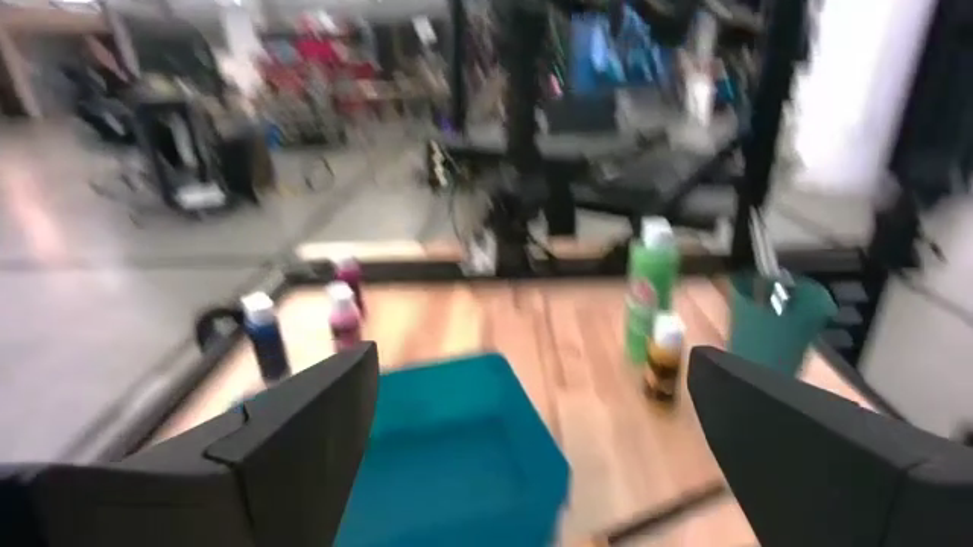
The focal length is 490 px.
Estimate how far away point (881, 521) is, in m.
0.06
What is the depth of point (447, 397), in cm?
44.4
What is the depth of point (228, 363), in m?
0.50
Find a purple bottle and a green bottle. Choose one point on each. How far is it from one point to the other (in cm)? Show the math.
Purple bottle: at (345, 318), depth ≈ 51.0 cm
Green bottle: at (654, 249), depth ≈ 50.1 cm
Gap across the image ≈ 32.4 cm
Depth gap = 51.0 − 50.1 = 0.9 cm
Distance = √(gap across the image² + depth gap²) = √(32.4² + 0.9²) = 32.4 cm
